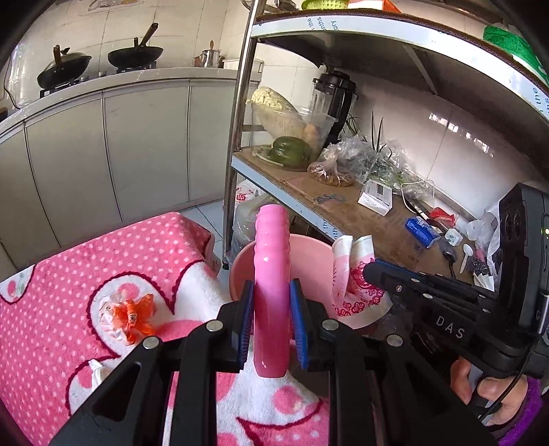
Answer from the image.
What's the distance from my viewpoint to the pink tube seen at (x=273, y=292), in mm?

117 mm

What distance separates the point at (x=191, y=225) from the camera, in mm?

373 mm

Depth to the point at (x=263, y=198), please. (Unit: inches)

25.7 in

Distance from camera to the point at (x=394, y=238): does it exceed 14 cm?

Yes

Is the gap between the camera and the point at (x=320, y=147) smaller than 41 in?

Yes

